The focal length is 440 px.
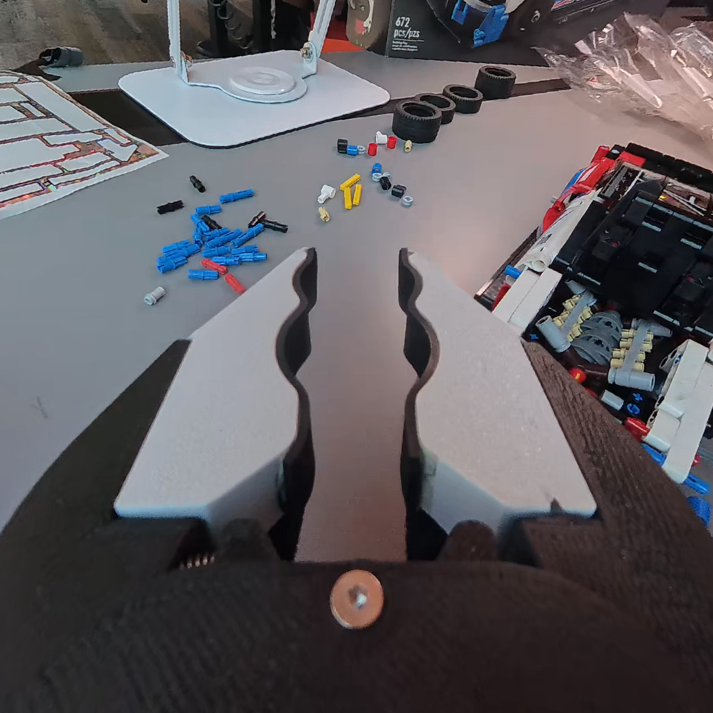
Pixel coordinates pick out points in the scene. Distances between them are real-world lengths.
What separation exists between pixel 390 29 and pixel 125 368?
1.689ft

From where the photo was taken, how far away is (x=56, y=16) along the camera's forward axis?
2.314 metres

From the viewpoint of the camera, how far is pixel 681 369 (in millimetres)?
185

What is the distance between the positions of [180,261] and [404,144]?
232 millimetres

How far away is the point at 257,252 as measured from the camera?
0.842ft

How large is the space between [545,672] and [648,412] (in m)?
0.174

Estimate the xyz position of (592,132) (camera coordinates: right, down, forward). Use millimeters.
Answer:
(247, -238, 433)

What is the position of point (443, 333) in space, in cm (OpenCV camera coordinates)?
(1.9, -0.6, 9.7)

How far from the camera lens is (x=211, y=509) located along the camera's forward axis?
0.067 meters

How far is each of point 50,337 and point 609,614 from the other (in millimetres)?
234

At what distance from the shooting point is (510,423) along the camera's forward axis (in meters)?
0.079

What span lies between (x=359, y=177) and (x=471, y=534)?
0.305 metres

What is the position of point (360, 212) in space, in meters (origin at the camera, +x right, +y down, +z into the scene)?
(0.003, -0.104, 0.299)

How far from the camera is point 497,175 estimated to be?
35.3 cm

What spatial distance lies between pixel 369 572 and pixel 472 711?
16 mm

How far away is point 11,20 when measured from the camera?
7.138 feet

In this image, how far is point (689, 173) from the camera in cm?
26.9

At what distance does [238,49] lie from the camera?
1.754 metres
